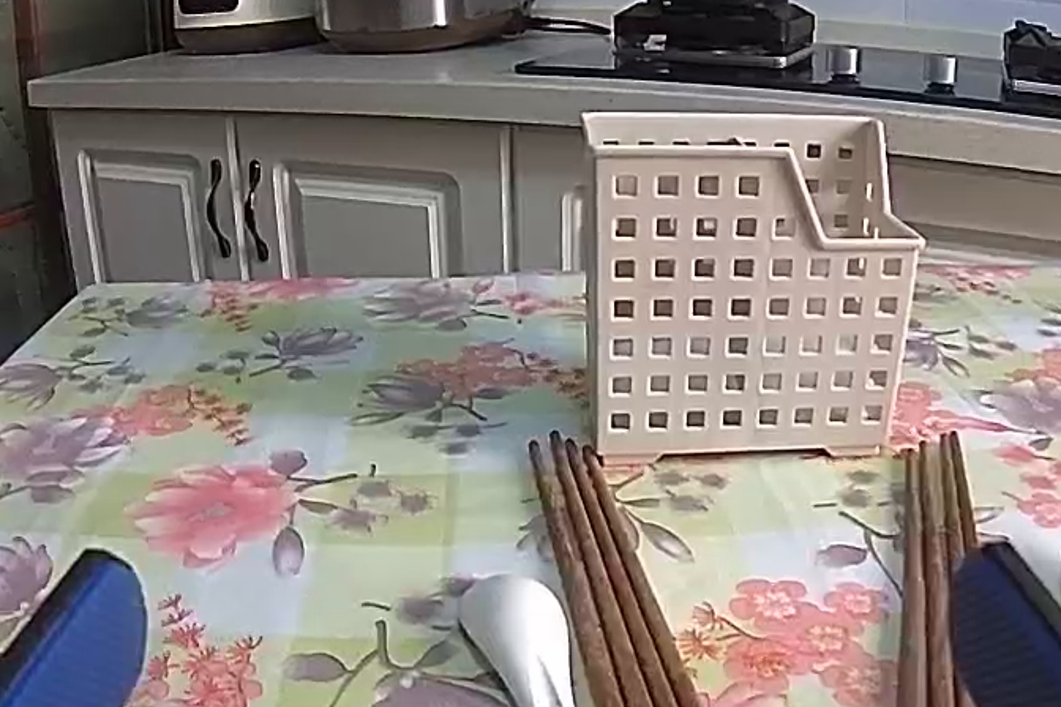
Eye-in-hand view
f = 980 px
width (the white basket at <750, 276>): 14 cm
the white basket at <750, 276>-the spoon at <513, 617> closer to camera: the spoon
